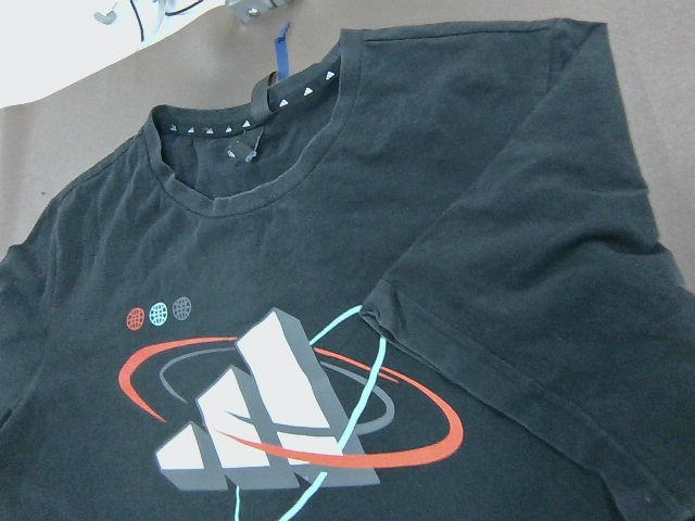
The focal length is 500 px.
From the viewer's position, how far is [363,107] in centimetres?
34.8

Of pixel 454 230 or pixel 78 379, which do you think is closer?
pixel 454 230

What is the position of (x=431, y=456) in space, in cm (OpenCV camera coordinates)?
(4.6, 10.9, 27.7)

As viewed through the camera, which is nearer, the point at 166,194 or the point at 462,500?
the point at 462,500

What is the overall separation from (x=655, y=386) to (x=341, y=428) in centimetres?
16.8

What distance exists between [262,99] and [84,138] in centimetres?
22.0

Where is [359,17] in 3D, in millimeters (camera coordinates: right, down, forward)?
(8, -180, 375)

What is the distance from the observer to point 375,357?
304 mm

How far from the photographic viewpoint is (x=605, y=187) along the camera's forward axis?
258 mm

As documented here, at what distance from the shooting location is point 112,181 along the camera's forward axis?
17.28 inches

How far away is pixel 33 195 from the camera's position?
49.2 centimetres

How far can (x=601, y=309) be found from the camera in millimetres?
239

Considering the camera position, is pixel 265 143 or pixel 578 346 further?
pixel 265 143

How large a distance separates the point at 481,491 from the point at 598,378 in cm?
8.5

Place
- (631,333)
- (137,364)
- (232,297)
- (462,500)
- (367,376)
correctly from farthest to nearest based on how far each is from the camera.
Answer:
1. (137,364)
2. (232,297)
3. (367,376)
4. (462,500)
5. (631,333)

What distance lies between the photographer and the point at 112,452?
14.58 inches

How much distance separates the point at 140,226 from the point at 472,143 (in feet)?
0.89

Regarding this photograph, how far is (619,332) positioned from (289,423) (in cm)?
19.7

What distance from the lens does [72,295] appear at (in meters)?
0.42

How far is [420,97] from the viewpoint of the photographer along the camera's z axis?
12.99 inches

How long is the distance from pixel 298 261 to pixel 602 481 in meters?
0.21

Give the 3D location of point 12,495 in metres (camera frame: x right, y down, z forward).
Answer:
(-0.269, 0.190, 0.399)

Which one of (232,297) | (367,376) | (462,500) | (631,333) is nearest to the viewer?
(631,333)
